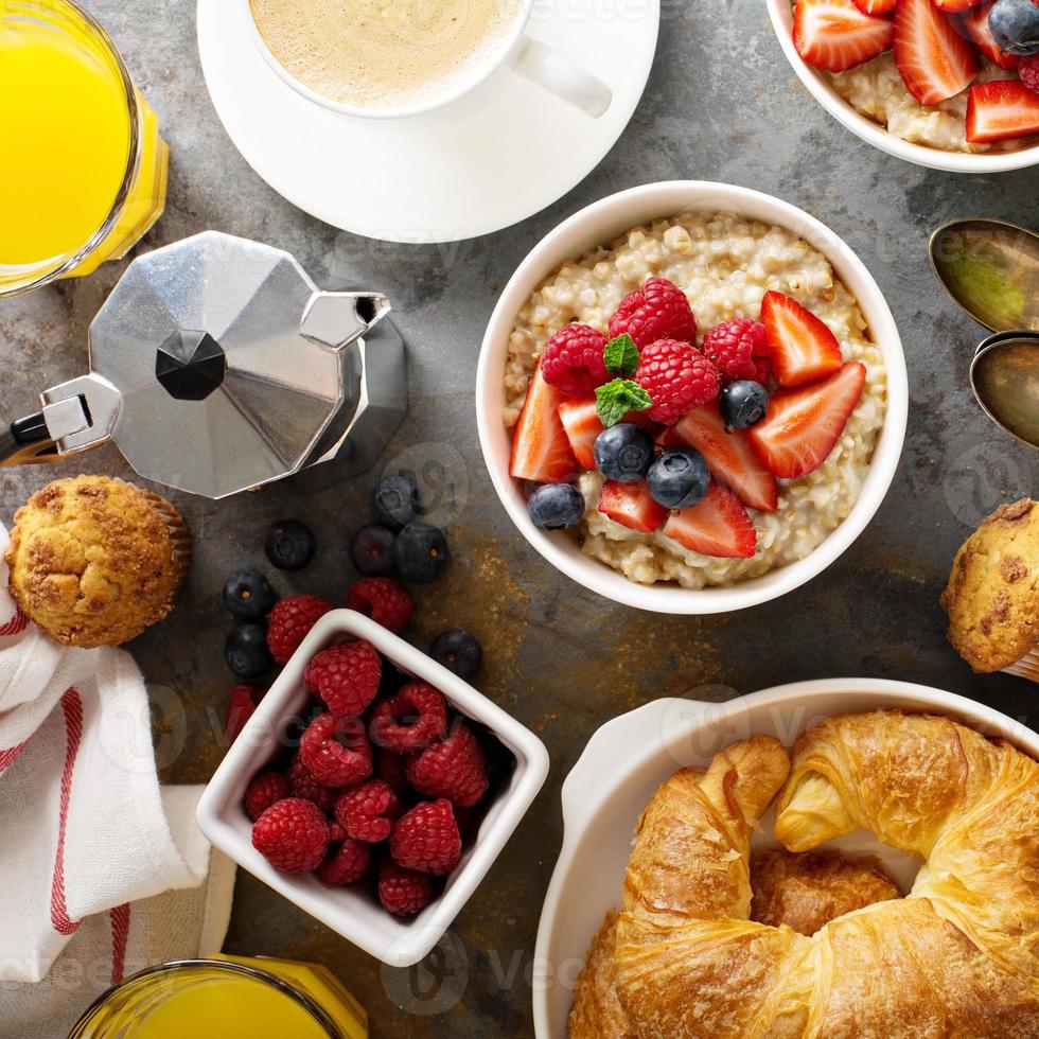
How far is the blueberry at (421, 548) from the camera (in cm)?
80.8
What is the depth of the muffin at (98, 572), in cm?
78.7
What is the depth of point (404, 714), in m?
0.78
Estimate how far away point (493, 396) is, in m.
0.75
